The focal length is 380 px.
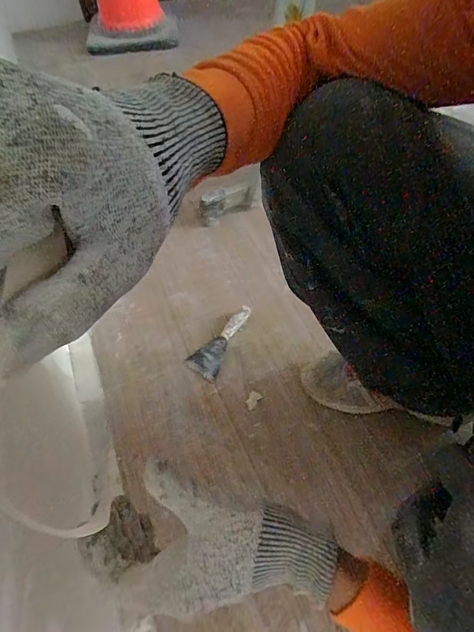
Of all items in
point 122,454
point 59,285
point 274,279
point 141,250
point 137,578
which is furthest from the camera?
point 274,279

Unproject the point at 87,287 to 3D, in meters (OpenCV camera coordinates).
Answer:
(-0.057, -0.011, 0.147)

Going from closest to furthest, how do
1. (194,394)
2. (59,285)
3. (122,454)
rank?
(59,285) < (122,454) < (194,394)

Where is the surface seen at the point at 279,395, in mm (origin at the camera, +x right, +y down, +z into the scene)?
(77, 142, 687)

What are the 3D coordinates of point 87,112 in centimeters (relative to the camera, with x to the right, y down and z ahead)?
(-5.3, -7.2, 13.6)

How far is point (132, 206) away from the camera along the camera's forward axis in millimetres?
153

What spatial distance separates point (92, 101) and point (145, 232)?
0.052 meters

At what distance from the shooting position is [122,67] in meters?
0.468

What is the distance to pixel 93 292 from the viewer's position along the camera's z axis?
14.9cm

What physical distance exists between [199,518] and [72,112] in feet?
0.803

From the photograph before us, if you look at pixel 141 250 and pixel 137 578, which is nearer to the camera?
pixel 141 250

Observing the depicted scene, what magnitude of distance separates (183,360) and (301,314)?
25.9 centimetres

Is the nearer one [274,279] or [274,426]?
[274,426]

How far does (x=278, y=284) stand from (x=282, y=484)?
401 millimetres

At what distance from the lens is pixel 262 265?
0.839m

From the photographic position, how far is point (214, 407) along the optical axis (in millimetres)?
684

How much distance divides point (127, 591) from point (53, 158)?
263mm

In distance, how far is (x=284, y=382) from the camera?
697mm

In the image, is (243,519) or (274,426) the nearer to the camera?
(243,519)

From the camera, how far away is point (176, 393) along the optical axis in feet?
2.290

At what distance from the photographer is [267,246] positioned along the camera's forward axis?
842 mm

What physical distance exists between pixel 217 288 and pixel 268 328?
0.141 m

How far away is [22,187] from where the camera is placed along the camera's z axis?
117 mm
